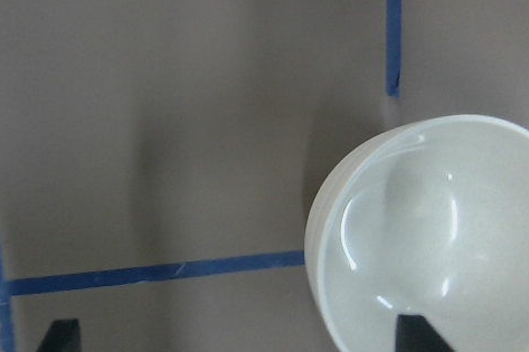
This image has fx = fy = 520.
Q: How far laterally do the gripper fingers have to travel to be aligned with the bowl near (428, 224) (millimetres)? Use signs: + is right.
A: +134
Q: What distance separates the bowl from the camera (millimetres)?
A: 327
